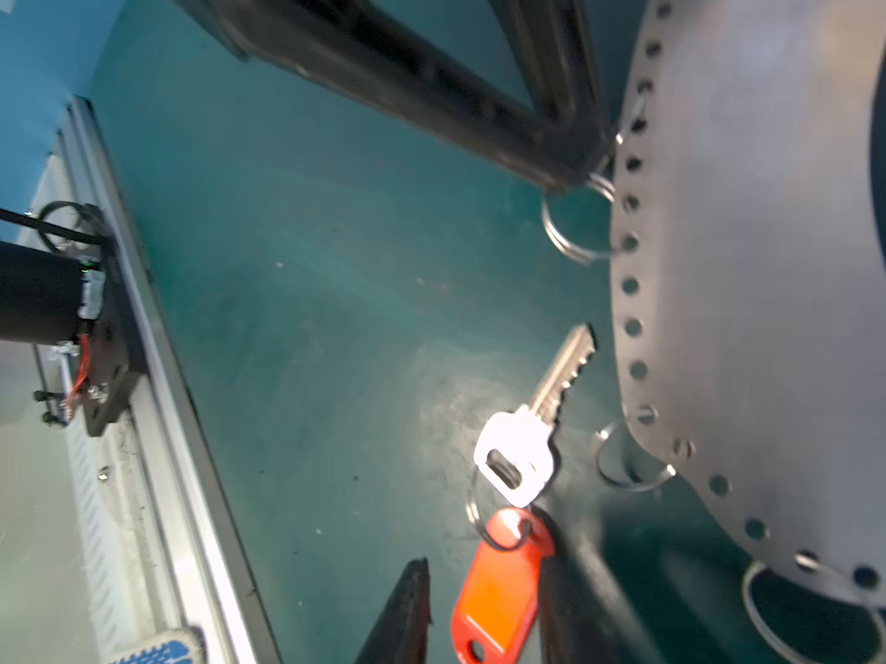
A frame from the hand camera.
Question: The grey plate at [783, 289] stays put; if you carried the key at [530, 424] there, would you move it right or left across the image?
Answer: right

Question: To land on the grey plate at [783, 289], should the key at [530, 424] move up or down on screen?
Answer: up

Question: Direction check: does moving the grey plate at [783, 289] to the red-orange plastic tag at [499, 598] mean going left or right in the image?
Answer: left

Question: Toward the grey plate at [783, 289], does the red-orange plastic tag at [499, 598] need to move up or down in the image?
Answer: up

